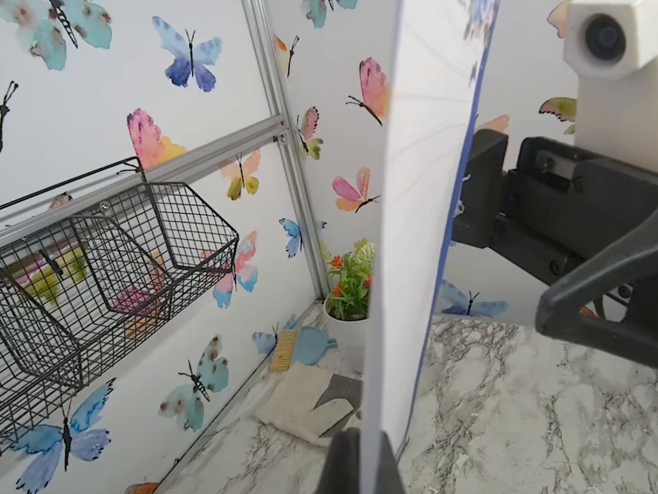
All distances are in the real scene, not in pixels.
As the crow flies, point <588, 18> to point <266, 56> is 75.4 cm.
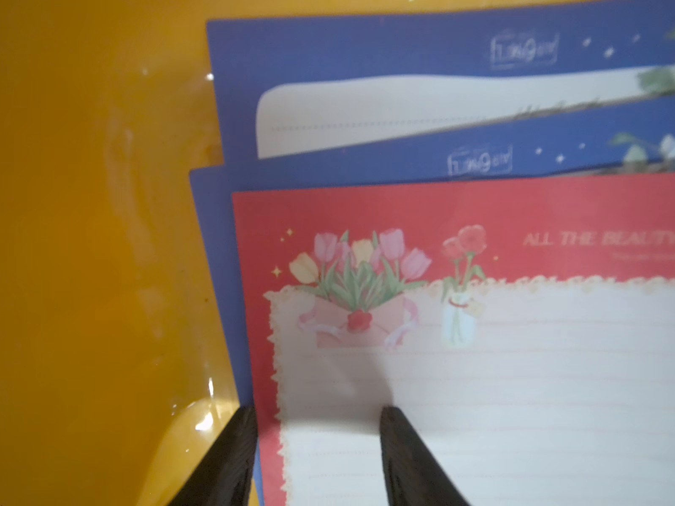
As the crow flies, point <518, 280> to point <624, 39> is 5.6 cm.
